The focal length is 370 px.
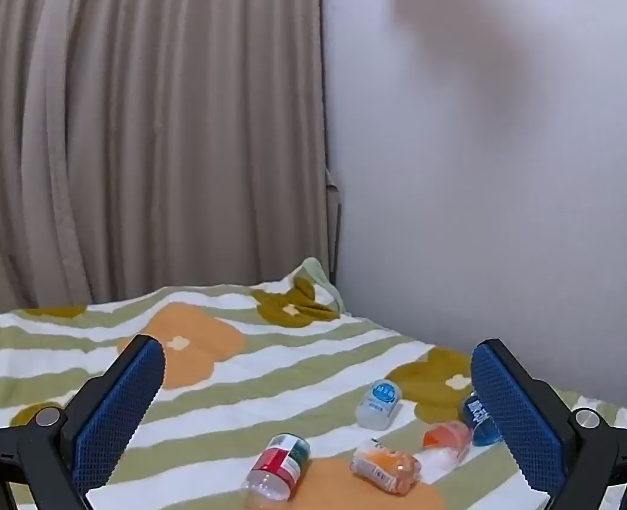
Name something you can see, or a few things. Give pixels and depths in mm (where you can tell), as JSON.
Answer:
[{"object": "beige curtain", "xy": [81, 97], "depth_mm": 871}, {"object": "flowered striped bedspread", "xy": [201, 311]}, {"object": "red-and-green labelled clear cup", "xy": [276, 473]}, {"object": "white wall", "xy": [498, 137], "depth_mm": 714}]

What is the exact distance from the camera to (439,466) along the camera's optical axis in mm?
475

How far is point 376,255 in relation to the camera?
1.200 m

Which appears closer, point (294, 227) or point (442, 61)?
point (442, 61)

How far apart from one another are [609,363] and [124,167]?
141.5cm

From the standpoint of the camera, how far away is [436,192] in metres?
0.918

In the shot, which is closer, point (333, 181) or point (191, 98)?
point (191, 98)

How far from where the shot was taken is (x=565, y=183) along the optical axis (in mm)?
606

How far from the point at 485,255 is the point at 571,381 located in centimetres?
38.8

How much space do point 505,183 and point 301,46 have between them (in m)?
0.811

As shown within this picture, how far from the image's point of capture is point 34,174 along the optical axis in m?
0.806

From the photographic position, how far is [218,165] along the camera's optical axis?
1151 mm

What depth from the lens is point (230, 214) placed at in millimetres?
1234

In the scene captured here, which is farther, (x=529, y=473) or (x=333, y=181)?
(x=333, y=181)

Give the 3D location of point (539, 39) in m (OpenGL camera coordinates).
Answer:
(0.455, 0.429, -0.541)

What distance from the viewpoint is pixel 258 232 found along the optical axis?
1335 mm

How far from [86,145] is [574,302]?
1357mm

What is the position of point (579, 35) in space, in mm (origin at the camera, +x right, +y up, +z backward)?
(503, 411, -464)
